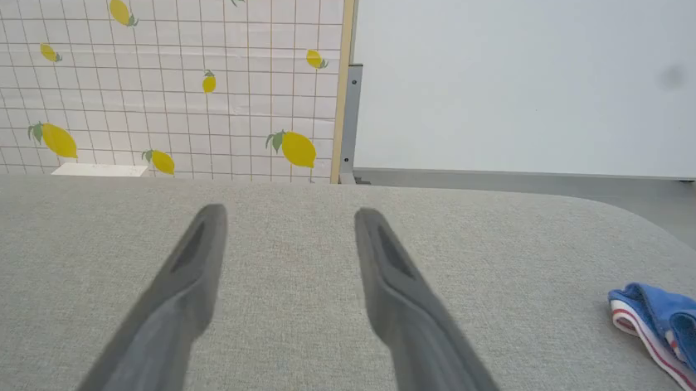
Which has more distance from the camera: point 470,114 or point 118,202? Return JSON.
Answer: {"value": "point 470,114"}
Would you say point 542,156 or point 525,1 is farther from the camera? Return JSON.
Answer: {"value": "point 542,156"}
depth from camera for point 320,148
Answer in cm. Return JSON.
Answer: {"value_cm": 87.0}
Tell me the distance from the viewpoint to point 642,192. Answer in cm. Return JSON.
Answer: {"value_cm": 121.7}
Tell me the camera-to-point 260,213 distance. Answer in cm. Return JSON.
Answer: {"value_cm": 36.8}
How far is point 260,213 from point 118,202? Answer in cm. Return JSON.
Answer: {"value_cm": 13.7}
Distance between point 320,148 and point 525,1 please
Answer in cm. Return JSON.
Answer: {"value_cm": 53.7}
